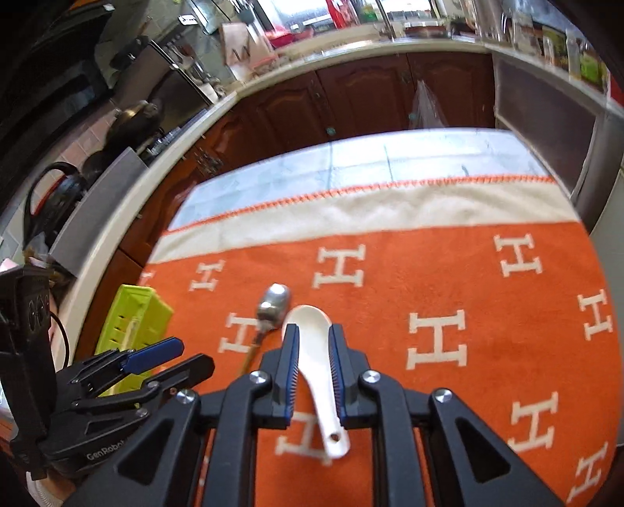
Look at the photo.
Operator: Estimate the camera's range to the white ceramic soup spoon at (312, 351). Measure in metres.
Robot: Close to 0.179 metres.
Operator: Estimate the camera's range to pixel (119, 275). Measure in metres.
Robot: Close to 0.387 metres.
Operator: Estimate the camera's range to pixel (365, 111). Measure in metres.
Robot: Close to 0.810 metres.
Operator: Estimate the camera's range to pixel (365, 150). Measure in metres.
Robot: Close to 0.321 metres.
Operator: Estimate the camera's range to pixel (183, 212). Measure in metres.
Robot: Close to 0.433 metres.
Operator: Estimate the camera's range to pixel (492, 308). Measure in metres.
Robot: Close to 0.146 metres.
